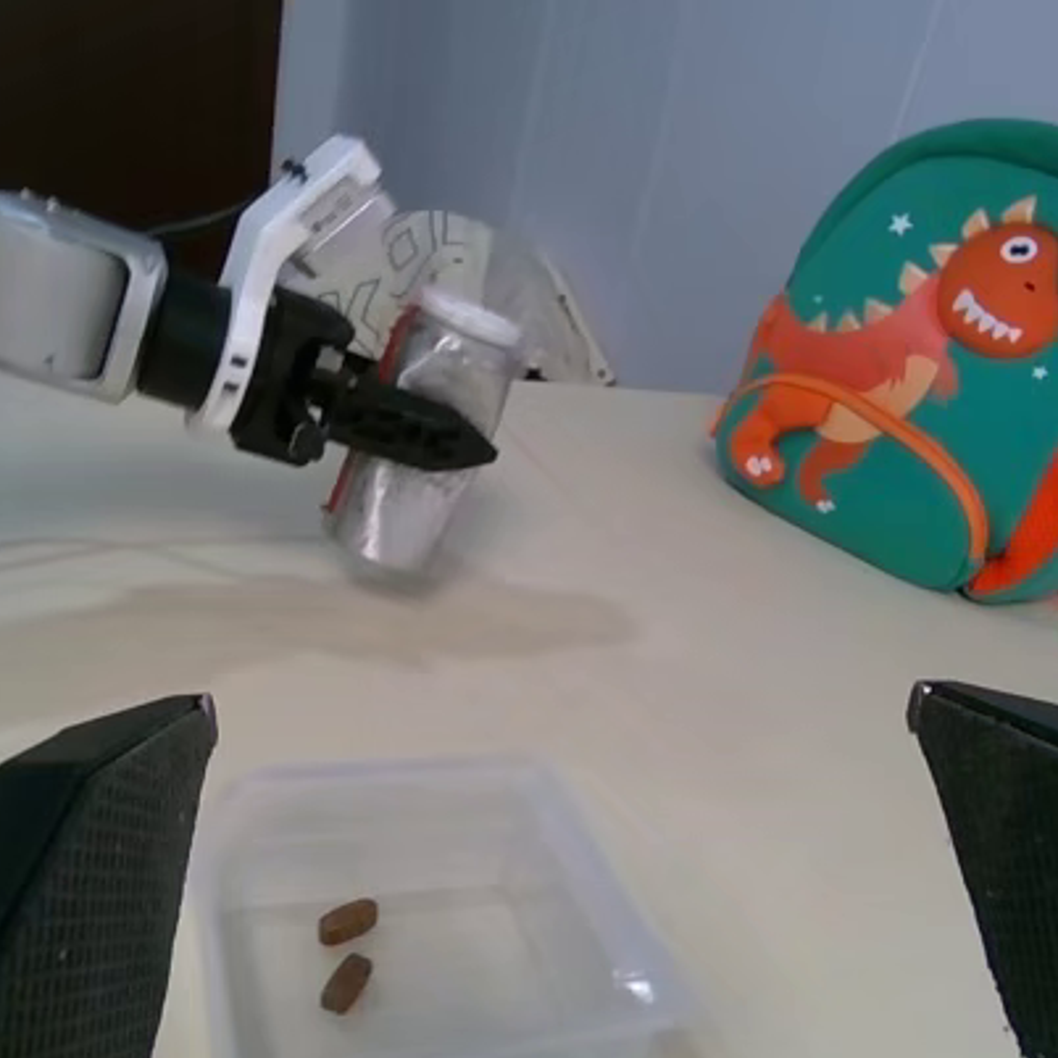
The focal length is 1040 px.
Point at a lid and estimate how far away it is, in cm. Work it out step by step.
Location: (467, 317)
Edges: (420, 298), (519, 340)
Size in pixels = √((519 − 420)² + (340 − 298)²) = 108 px
True size ≈ 4.4 cm
Distance from the camera = focal length × true size / size in pixels = 1040 × 4.4 / 108 = 42.4 cm
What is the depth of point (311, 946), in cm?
29.1
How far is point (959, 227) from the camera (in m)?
0.614
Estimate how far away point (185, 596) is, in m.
0.445
